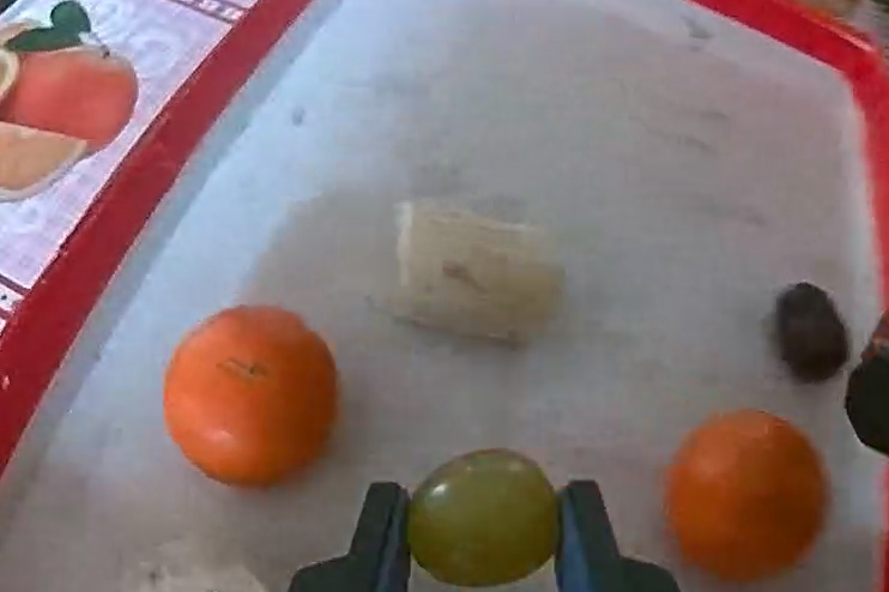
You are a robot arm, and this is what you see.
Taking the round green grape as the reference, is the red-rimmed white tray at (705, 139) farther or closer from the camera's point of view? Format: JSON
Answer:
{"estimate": "farther"}
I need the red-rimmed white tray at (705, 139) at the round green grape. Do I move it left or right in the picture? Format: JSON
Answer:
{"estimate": "left"}
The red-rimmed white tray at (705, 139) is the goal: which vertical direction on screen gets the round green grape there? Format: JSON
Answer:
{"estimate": "up"}
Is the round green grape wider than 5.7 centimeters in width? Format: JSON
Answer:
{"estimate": false}
